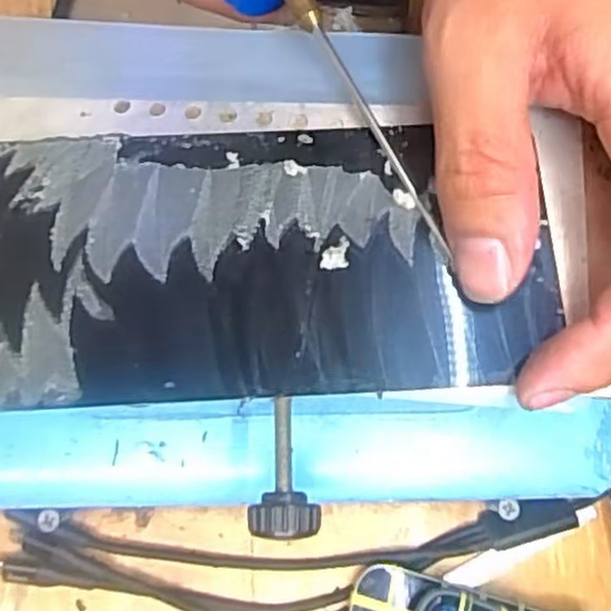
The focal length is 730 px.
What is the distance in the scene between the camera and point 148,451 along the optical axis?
22.8 centimetres

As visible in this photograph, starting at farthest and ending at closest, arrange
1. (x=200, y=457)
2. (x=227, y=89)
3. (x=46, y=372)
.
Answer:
(x=200, y=457), (x=227, y=89), (x=46, y=372)

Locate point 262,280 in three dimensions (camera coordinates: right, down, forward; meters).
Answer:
(-0.011, -0.007, 0.188)

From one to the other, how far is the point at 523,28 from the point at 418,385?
3.48 inches

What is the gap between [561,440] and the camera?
232mm

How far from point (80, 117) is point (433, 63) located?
97 mm

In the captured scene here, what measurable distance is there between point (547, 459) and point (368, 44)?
0.455 feet

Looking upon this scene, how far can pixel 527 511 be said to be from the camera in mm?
283

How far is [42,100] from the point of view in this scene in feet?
0.67

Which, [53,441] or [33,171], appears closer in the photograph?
[33,171]

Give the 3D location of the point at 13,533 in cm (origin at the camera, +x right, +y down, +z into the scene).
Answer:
(-11.5, 8.9, 29.3)

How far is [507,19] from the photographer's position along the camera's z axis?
167 mm

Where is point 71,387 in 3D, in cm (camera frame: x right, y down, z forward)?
(-5.7, 2.0, 17.9)

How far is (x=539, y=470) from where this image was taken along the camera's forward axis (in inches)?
9.19

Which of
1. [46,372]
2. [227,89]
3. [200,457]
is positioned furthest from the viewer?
[200,457]

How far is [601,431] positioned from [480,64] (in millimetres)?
126

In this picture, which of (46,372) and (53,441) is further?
(53,441)

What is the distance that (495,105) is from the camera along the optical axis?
17.0 centimetres

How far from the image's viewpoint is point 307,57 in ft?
0.69

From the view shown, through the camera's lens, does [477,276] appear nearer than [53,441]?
Yes

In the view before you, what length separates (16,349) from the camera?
7.11 inches

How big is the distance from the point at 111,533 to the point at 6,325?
5.80 inches

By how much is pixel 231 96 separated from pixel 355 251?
5.8 centimetres
